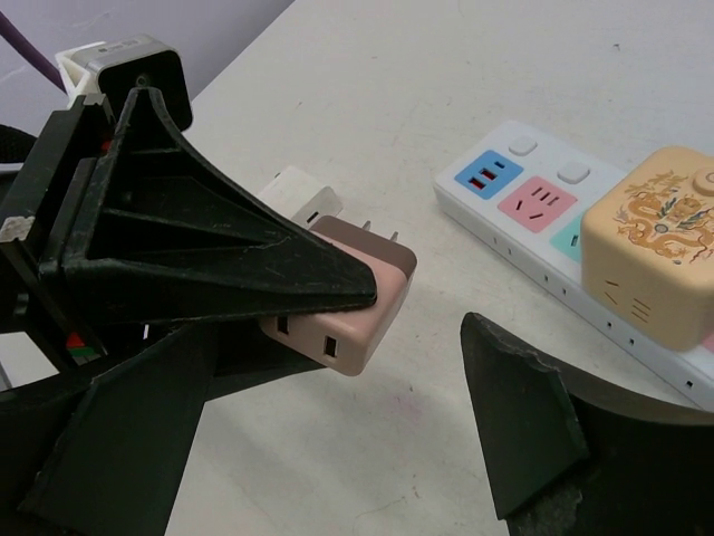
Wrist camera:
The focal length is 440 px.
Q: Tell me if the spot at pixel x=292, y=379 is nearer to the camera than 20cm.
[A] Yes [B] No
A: B
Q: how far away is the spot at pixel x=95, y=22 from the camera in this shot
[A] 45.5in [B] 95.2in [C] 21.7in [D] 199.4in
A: C
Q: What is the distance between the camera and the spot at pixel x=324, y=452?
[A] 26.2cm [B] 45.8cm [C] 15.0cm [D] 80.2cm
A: A
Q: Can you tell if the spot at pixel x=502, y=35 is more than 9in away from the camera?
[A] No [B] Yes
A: B
